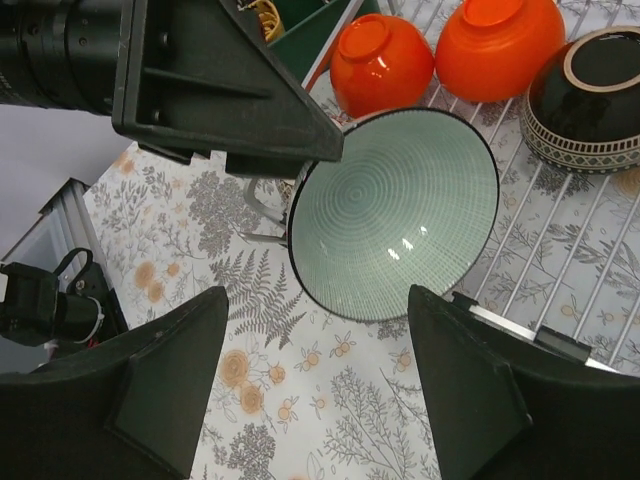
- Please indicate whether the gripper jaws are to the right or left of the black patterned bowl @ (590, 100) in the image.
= left
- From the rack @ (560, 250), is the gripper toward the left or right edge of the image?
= left
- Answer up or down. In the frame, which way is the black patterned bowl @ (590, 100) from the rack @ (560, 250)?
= up
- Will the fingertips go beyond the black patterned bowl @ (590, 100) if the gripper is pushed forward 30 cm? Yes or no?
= yes
